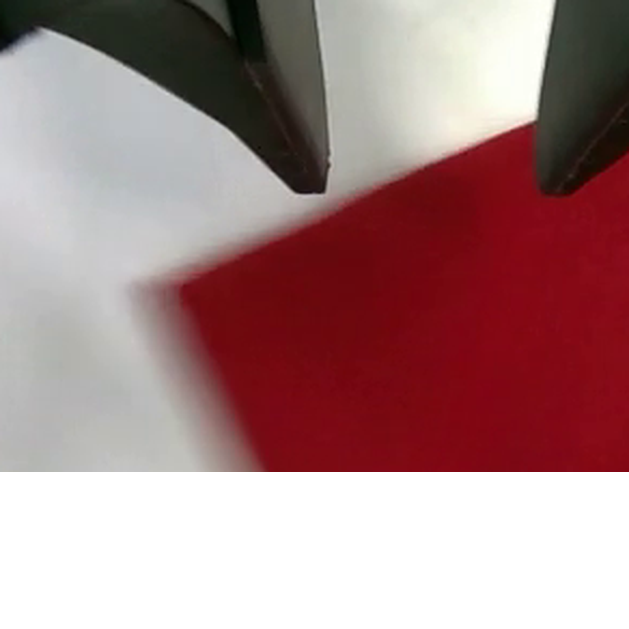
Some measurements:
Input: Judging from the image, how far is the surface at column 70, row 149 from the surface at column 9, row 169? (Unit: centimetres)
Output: I'd say 1.5 cm.
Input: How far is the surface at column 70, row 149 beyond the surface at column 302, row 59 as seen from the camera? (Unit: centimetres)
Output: Just about 9.7 cm.
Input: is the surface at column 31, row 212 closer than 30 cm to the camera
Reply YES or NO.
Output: YES
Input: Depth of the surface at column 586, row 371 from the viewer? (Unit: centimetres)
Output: It's 19.1 cm away.
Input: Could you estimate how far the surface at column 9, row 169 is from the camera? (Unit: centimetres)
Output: The camera is 21.3 cm from the surface at column 9, row 169.
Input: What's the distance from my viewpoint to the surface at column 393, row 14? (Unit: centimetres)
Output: Looks like 22.4 cm.
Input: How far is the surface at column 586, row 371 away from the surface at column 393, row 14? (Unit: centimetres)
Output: About 10.5 cm.
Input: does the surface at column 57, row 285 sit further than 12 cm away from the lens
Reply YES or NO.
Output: YES
